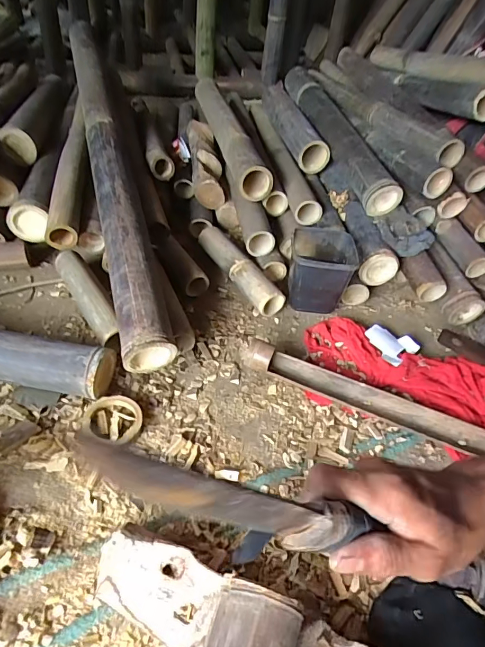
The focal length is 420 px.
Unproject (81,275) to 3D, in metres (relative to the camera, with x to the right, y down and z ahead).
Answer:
(-0.277, -0.082, 0.723)

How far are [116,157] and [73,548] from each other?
64.3 cm

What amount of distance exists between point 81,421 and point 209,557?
0.245m

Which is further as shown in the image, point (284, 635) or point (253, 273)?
point (253, 273)

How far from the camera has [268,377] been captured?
2.217ft

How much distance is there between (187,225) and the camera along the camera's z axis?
88.6 cm

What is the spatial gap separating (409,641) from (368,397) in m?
0.306

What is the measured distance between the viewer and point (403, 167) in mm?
827

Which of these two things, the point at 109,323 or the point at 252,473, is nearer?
the point at 252,473

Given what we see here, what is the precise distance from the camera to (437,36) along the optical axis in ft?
4.474

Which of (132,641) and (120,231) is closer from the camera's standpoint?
(132,641)

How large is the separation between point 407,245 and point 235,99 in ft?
2.433

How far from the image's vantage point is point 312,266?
0.689 metres

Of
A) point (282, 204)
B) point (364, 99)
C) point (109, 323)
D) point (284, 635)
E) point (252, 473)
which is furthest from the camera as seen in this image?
point (364, 99)

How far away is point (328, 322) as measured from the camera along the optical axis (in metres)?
0.768

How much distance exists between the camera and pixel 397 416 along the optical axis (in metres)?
0.635

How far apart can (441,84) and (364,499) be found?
3.246 ft

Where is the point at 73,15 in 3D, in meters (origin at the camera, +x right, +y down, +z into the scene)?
(-0.544, -0.996, 1.358)

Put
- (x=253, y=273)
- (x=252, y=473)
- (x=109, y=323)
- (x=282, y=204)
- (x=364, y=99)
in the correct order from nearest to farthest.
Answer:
(x=252, y=473), (x=109, y=323), (x=253, y=273), (x=282, y=204), (x=364, y=99)

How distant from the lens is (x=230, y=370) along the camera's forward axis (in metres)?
0.680

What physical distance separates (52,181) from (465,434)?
81.9cm

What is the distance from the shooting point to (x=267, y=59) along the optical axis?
5.261 ft

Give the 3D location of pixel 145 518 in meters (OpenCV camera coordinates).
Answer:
(-0.117, 0.236, 0.511)
